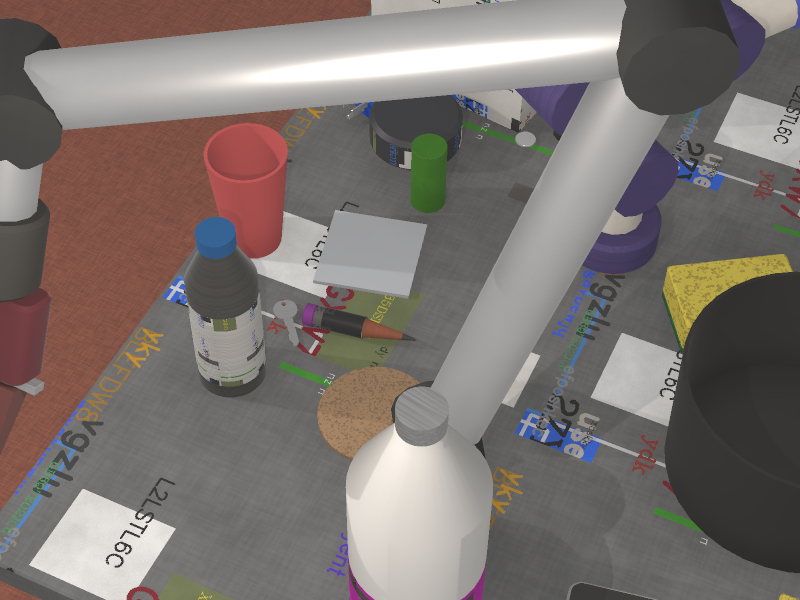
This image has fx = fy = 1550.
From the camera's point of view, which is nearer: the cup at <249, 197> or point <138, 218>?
the cup at <249, 197>
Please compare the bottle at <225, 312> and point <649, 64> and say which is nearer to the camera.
point <649, 64>
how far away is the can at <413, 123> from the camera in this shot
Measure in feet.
about 4.6 feet
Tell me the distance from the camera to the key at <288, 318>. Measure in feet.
about 4.2 feet
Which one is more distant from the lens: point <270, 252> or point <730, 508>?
point <270, 252>
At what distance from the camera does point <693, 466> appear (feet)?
about 3.7 feet
